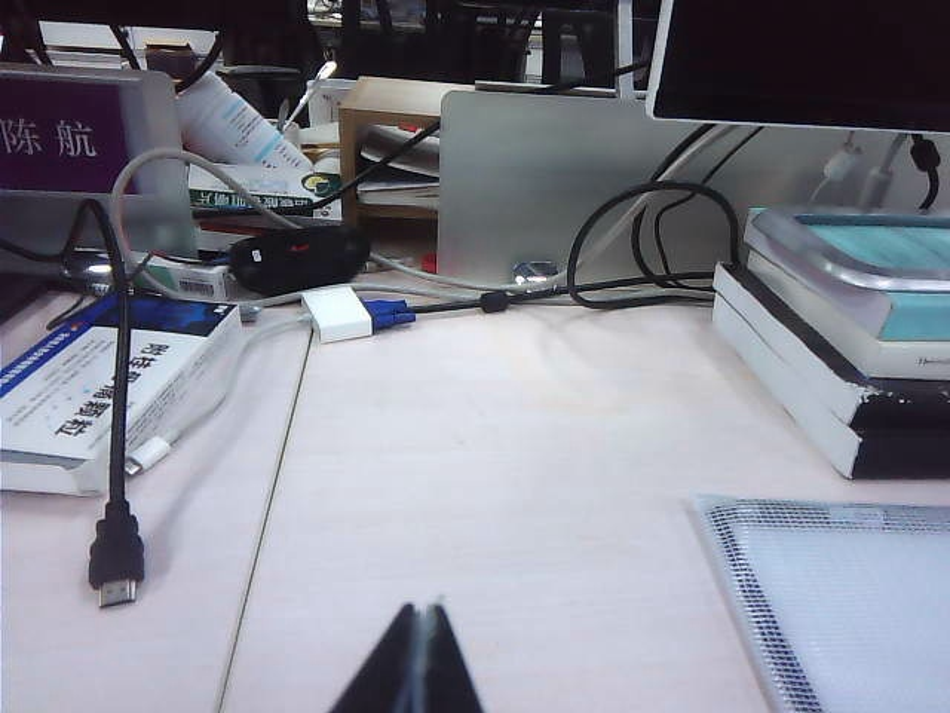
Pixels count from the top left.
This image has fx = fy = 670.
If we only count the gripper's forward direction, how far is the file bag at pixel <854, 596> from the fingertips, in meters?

0.154 m

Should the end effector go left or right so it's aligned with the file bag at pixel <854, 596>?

right

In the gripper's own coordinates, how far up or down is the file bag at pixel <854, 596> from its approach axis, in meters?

down 0.164 m

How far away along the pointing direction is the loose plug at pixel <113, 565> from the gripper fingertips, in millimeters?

139 mm

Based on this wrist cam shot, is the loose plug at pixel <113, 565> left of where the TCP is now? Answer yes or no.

yes

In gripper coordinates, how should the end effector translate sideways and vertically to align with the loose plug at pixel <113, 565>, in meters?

left 0.148 m, down 0.132 m

